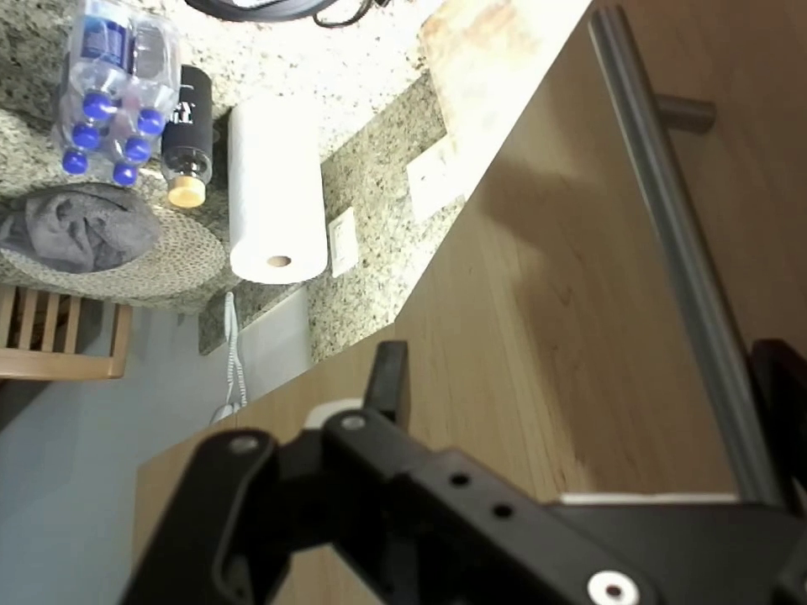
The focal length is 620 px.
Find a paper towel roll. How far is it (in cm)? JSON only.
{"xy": [279, 253], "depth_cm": 99.9}
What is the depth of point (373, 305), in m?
1.055
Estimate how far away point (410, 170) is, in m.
1.052
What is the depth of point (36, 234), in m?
1.009
